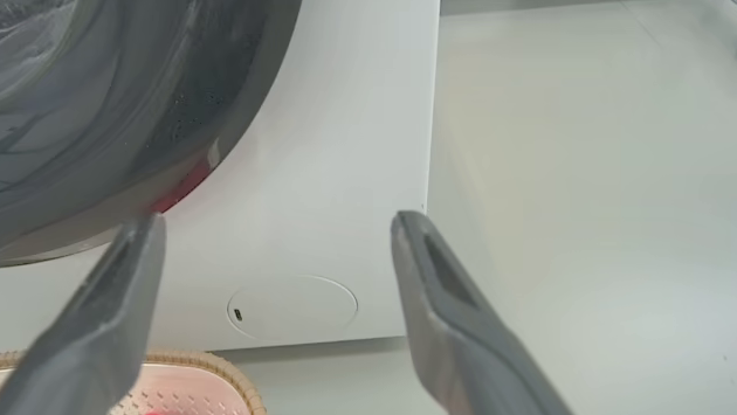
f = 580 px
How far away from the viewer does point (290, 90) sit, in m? 0.355 m
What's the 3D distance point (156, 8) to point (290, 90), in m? 0.095 m
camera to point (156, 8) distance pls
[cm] 28.8 cm
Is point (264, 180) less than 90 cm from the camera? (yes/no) Yes
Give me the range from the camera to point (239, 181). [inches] 15.7 in
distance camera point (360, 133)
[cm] 38.6 cm
